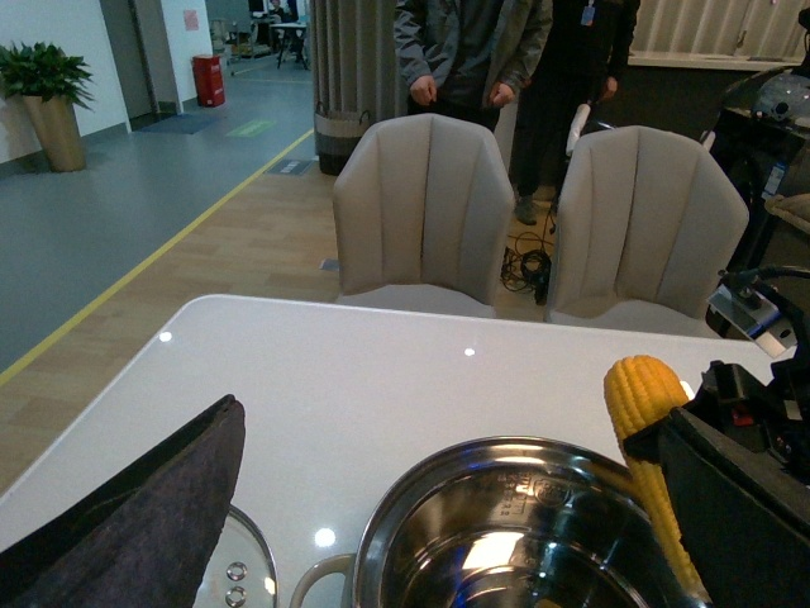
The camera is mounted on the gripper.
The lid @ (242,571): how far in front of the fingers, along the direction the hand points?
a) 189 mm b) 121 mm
a
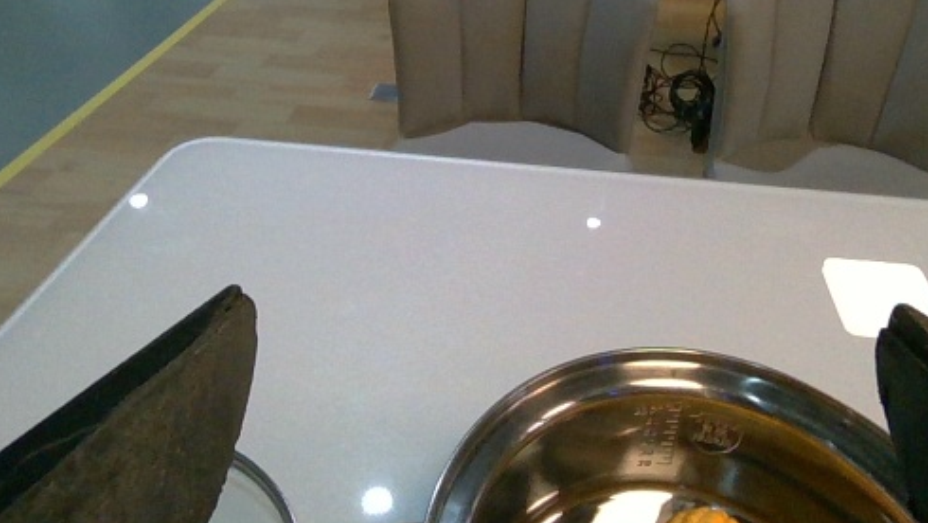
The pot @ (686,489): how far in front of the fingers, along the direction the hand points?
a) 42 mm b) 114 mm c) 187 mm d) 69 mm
c
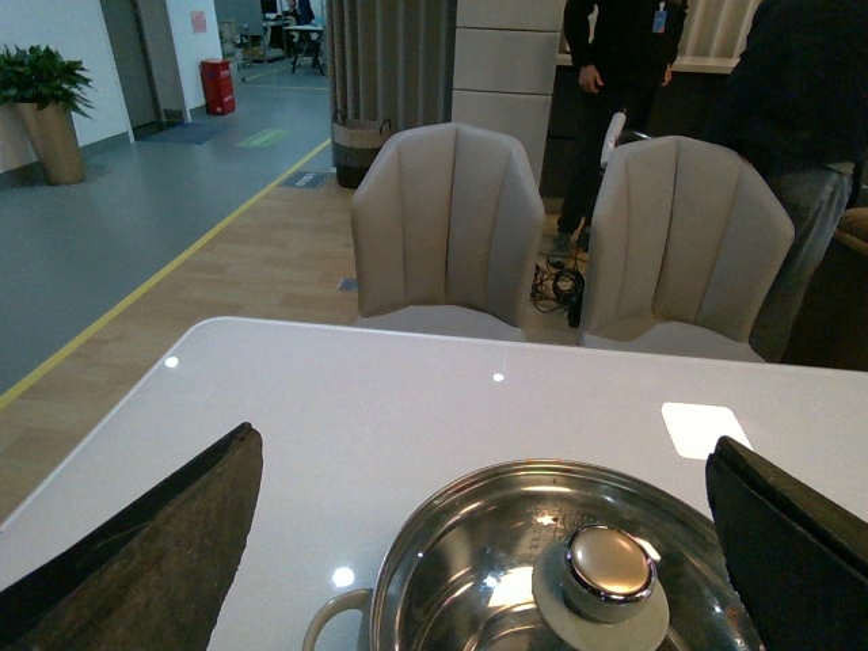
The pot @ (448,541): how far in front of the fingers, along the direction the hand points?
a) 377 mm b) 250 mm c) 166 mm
c
